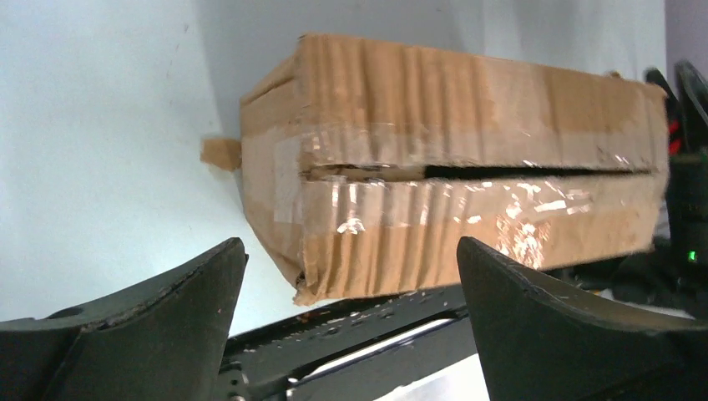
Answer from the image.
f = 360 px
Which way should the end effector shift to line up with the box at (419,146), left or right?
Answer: right
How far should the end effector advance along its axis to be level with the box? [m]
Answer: 0.065
